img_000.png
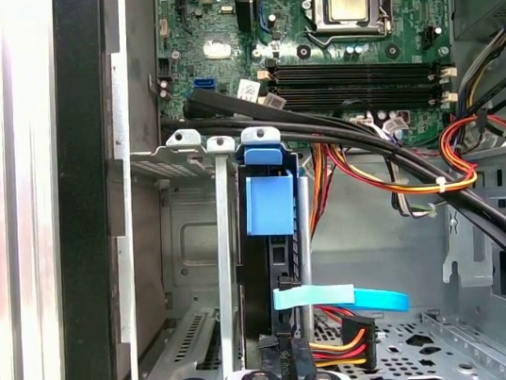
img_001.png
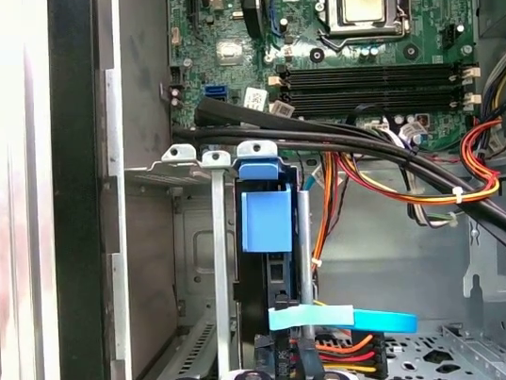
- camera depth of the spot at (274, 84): 29 centimeters
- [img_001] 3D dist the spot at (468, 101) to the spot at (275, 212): 21 centimeters
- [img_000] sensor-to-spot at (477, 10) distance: 29 centimeters
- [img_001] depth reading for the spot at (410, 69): 29 centimeters
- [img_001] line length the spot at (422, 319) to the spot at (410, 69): 20 centimeters
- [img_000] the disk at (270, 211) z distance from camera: 17 centimeters
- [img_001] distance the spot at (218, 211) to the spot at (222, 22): 21 centimeters
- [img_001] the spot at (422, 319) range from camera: 30 centimeters
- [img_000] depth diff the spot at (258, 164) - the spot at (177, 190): -15 centimeters
